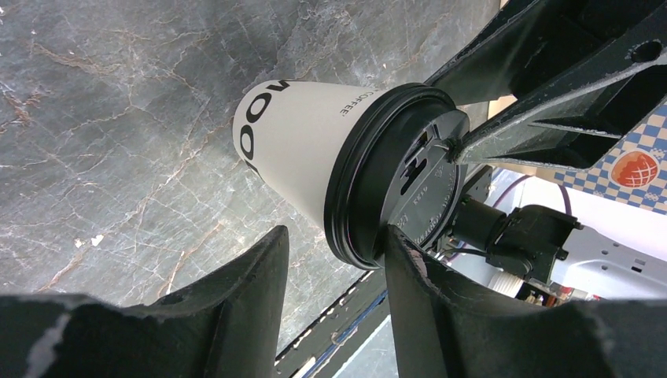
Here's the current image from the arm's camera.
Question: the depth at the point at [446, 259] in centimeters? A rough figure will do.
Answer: 56 cm

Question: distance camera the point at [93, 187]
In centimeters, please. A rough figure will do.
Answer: 17 cm

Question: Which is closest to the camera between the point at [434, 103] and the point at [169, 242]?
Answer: the point at [434, 103]

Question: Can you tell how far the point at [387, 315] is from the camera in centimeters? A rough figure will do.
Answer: 47 cm

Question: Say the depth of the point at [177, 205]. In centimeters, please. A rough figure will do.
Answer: 20 cm

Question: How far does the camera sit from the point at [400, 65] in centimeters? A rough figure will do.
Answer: 30 cm

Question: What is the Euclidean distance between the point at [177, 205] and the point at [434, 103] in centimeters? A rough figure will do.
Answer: 15 cm

